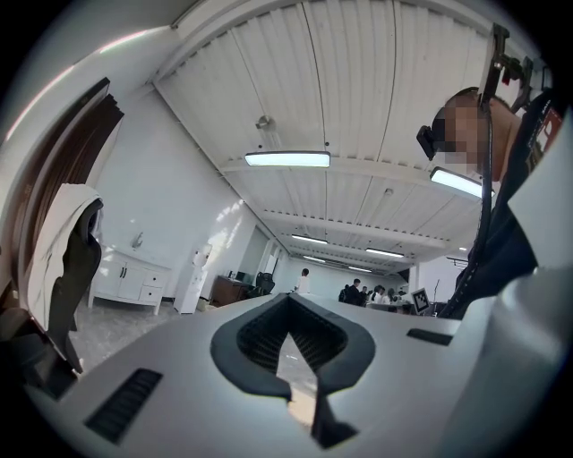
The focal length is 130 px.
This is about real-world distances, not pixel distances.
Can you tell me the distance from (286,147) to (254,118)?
0.614 m

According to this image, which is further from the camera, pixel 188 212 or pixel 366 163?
pixel 188 212

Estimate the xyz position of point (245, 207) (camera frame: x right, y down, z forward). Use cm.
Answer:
(-115.6, -61.2, 378.1)

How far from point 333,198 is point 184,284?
3.241 meters

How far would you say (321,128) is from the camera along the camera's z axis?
1450mm

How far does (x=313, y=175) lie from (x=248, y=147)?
1.231 metres

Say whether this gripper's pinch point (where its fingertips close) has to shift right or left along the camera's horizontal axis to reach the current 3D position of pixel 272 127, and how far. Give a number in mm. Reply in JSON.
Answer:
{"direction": "left", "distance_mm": 153}

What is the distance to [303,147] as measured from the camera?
1.786 meters

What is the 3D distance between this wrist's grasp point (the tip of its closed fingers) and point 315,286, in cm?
522.2

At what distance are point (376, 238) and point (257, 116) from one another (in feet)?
13.442

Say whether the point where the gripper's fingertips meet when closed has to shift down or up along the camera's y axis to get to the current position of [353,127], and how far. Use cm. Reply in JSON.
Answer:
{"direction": "up", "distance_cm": 127.2}

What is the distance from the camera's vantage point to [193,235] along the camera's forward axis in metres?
2.369

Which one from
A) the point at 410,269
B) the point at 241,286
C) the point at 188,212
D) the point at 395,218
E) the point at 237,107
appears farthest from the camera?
the point at 410,269

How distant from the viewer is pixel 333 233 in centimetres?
413.9

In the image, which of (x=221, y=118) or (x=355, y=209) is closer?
(x=221, y=118)

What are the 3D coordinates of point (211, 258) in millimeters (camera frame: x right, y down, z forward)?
(-1719, 692, 2877)

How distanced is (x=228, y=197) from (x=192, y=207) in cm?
100.1

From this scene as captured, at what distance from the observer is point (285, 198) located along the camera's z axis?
3.216 m

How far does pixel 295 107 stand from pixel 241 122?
33.05 inches

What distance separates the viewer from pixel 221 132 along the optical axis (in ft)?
6.119

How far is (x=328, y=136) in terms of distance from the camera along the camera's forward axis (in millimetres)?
1526

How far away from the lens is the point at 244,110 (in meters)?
1.445

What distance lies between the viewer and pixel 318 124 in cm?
142.1

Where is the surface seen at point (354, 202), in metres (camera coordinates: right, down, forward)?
(1.399, -0.541, 2.553)

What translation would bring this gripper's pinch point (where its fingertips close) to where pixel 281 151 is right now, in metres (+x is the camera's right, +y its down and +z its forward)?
(-0.065, -1.046, 1.482)

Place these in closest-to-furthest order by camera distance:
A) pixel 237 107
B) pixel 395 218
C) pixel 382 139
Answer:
pixel 382 139 < pixel 237 107 < pixel 395 218

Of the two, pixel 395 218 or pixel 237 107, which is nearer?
pixel 237 107
